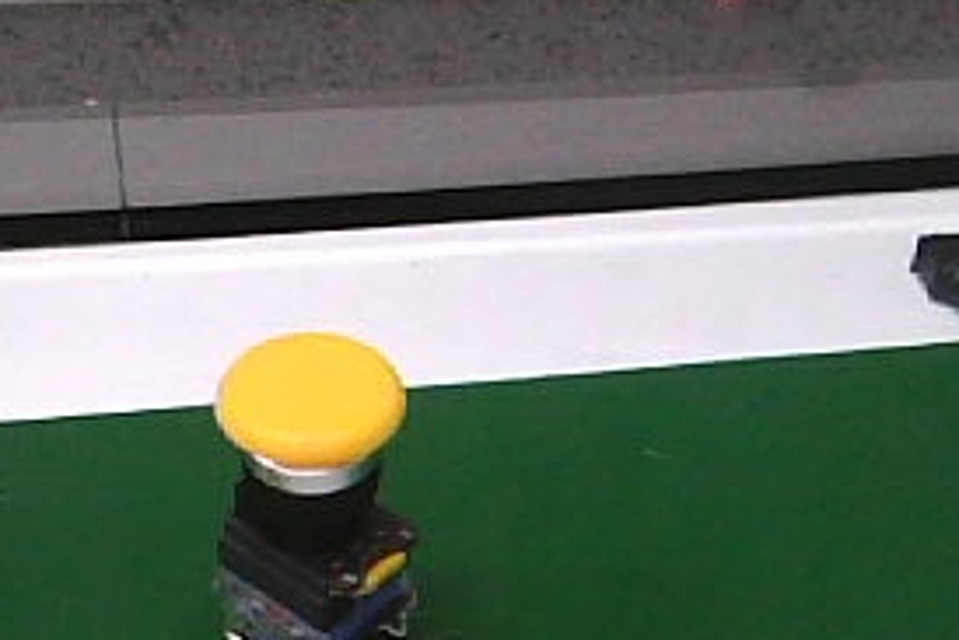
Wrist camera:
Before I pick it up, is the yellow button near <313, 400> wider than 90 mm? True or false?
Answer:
False
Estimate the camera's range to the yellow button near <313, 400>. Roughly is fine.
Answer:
34 cm
